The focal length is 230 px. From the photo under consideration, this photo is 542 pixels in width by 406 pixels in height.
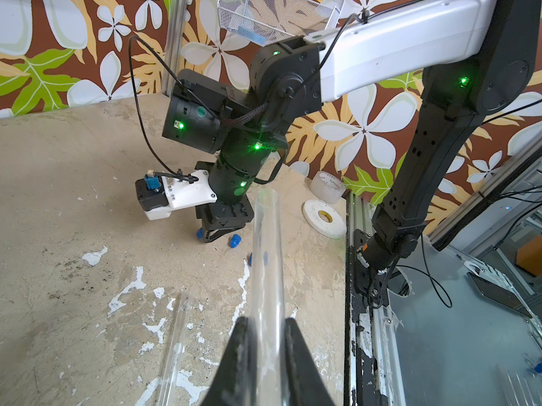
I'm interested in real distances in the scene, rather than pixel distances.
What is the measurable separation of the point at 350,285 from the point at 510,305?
54.0 cm

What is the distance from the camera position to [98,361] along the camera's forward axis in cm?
23.4

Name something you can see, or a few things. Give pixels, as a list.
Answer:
- clear test tube [267, 247]

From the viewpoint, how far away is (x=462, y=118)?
297 millimetres

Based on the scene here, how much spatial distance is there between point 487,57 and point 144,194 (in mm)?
406

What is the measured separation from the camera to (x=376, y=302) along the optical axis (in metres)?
0.459

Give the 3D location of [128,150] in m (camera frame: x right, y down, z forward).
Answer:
(-0.305, -0.106, 0.487)

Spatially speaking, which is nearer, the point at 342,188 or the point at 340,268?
the point at 340,268

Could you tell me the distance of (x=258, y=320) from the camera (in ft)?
0.272

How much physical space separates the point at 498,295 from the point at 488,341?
223mm

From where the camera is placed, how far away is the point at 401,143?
2.216ft

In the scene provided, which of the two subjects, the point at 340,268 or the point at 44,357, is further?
the point at 340,268

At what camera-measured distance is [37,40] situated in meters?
0.430

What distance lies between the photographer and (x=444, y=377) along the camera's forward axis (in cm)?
40.0

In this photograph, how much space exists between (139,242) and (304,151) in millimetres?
578

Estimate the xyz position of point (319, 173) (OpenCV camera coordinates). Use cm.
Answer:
(14.6, -8.3, 70.0)

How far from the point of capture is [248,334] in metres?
0.081
